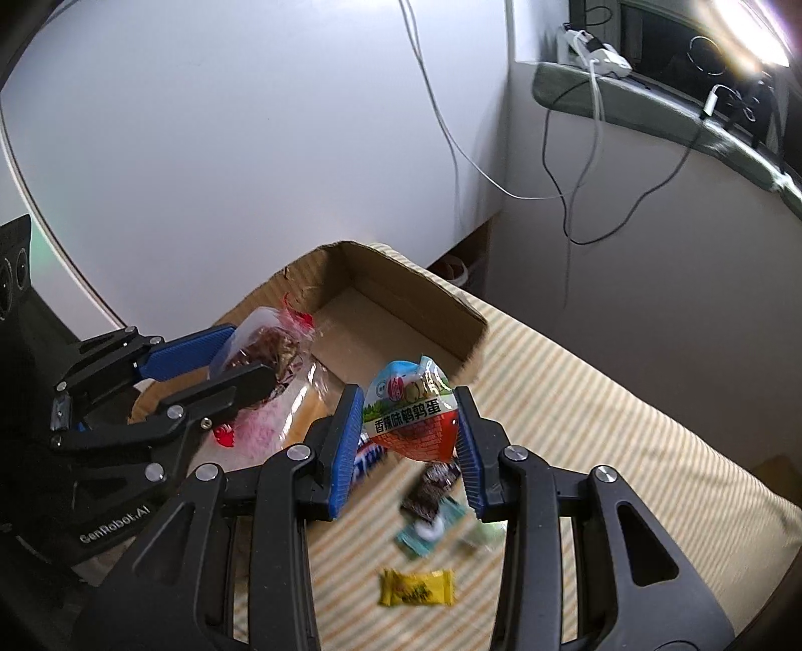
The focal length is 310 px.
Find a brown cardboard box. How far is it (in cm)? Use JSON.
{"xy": [377, 313], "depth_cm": 28.5}
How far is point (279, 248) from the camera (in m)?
0.30
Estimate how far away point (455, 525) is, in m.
0.17
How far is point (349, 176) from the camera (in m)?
0.31
